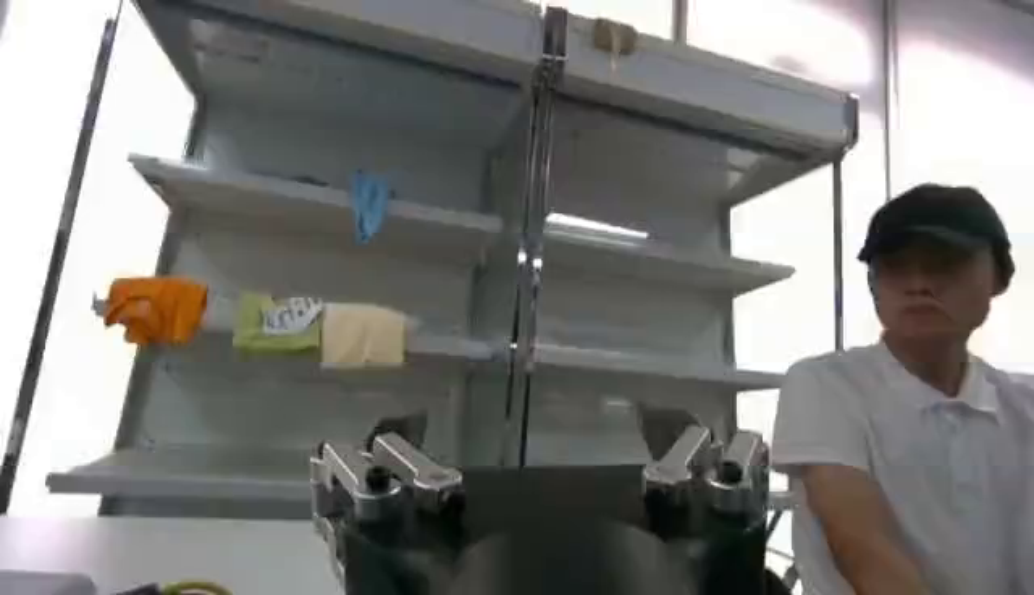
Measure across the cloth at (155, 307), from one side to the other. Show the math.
True span ≈ 14.7 cm
Edges: (155, 277), (155, 343)
Span in the image = 343 − 277 = 66 px
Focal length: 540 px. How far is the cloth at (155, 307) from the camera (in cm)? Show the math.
Depth = focal length × true span ÷ span in the image = 540 × 14.7 ÷ 66 = 120.3 cm
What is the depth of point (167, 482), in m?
1.107
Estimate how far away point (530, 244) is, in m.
1.295
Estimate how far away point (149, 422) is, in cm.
144.8
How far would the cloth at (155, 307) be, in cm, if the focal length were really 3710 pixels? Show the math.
Depth = focal length × true span ÷ span in the image = 3710 × 14.7 ÷ 66 = 826.3 cm
